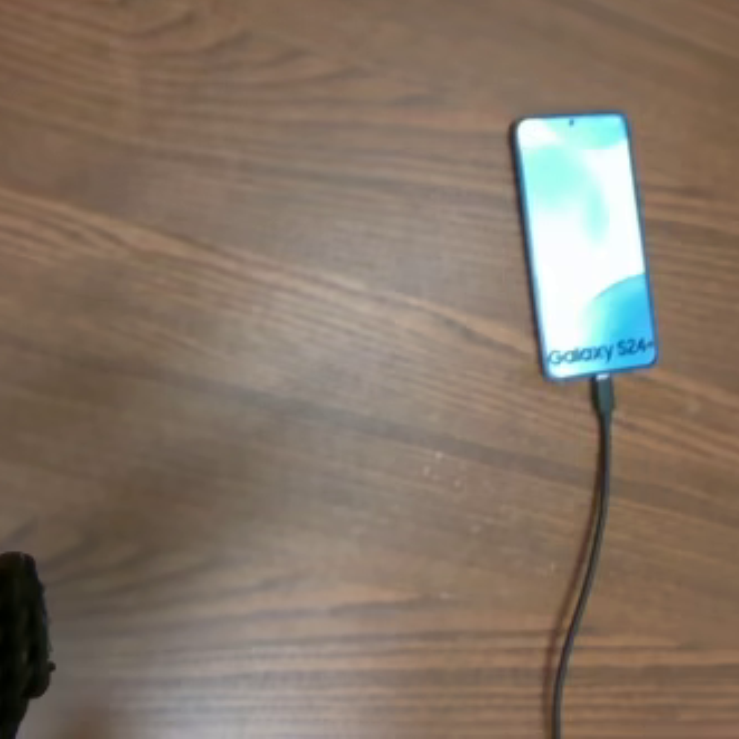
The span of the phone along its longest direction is 6.2 in.
